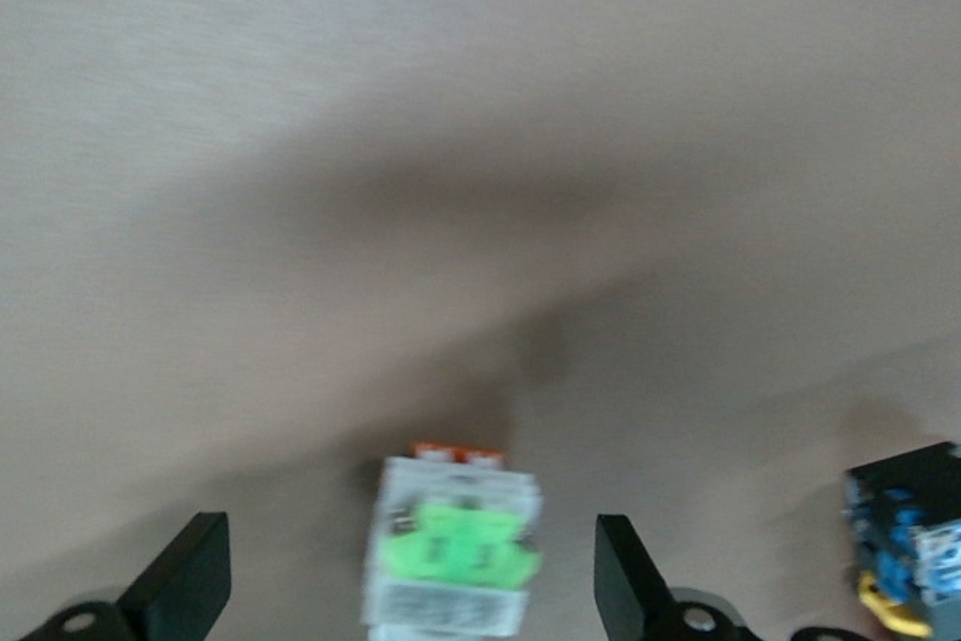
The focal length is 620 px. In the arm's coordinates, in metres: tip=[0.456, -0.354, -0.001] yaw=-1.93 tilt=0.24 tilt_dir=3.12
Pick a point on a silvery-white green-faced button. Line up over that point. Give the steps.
Silvery-white green-faced button: at (452, 552)
Where the gripper would land: (414, 528)
Error right in the picture ≈ 0.008 m
Error up in the picture ≈ 0.006 m (measured parallel to the ground, though from here the point appears below the landing spot)
Picture right, in the arm's axes = (cos(yaw), sin(yaw)) = (cos(-1.93), sin(-1.93)) = (-0.352, -0.936)
Picture up, in the arm's axes = (-sin(yaw), cos(yaw)) = (0.936, -0.352)
Move = error right · picture right + error up · picture up = 0.008 · (-0.352, -0.936) + 0.006 · (0.936, -0.352) = (0.003, -0.010) m
New position = tip + move = (0.456, -0.354) + (0.003, -0.010) = (0.459, -0.364) m
Length of the move = √(0.003² + (-0.010)²) = 0.010 m
Lined up already (within 0.02 m)? 0.010 < 0.02, so yes
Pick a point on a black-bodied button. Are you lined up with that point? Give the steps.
Black-bodied button: at (912, 536)
Where the gripper would land: (414, 528)
Error right in the picture ≈ 0.132 m
Error up in the picture ≈ -0.005 m
Picture right, in the arm's axes = (cos(yaw), sin(yaw)) = (cos(-1.93), sin(-1.93)) = (-0.352, -0.936)
Picture up, in the arm's axes = (-sin(yaw), cos(yaw)) = (0.936, -0.352)
Move = error right · picture right + error up · picture up = 0.132 · (-0.352, -0.936) + (-0.005) · (0.936, -0.352) = (-0.051, -0.122) m
New position = tip + move = (0.456, -0.354) + (-0.051, -0.122) = (0.405, -0.476) m
Length of the move = √((-0.051)² + (-0.122)²) = 0.132 m
Lined up (within 0.02 m)? 0.132 ≥ 0.02, so no
